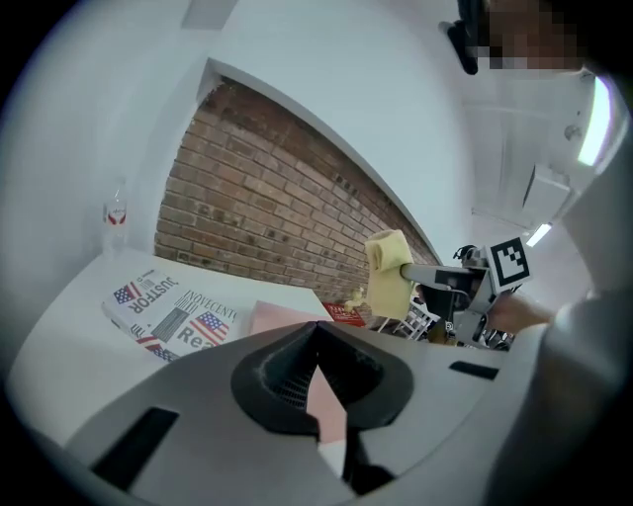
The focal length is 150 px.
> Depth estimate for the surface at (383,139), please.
62.1 cm
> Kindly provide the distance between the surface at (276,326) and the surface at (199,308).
17.8 cm
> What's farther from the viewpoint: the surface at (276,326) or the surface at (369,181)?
the surface at (369,181)
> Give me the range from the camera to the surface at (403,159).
74.0 cm
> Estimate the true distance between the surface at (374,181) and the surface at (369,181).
6.6 cm
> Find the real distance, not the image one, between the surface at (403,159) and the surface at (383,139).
21.7 cm
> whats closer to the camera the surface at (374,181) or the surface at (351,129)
the surface at (351,129)
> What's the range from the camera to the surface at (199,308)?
26.5 cm
